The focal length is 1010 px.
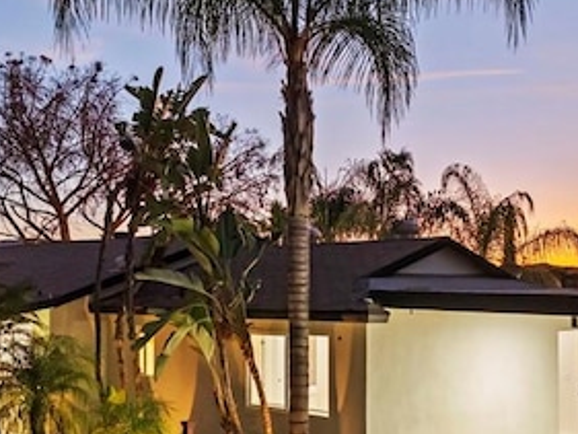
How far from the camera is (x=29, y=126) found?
99.2 feet

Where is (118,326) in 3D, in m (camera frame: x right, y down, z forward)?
(-2.66, 1.70, 15.61)

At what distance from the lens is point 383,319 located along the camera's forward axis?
1337 cm

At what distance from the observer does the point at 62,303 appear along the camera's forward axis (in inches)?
652

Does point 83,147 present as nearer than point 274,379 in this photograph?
No

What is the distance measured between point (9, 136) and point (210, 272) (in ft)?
61.6

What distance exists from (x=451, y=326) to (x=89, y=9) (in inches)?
266

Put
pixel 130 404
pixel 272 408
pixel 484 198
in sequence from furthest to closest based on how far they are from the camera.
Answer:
pixel 484 198
pixel 272 408
pixel 130 404

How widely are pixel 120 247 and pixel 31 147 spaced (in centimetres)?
1169

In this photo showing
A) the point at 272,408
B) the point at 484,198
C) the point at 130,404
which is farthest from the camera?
the point at 484,198

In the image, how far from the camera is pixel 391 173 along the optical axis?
32790 mm

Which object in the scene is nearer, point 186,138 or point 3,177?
point 186,138

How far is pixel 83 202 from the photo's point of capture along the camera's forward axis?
3097 cm

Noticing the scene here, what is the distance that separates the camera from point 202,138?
13.3 meters

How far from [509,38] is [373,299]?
380cm

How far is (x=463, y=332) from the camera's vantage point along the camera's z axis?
49.5 feet

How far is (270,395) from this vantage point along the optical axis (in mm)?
15052

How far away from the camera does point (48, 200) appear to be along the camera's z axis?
30952 mm

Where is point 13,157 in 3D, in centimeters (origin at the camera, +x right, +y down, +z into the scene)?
(-834, -179, 3058)

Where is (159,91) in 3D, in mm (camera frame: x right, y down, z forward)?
(-1851, -1781, 14509)

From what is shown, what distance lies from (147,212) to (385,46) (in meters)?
3.88

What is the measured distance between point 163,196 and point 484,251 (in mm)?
16436
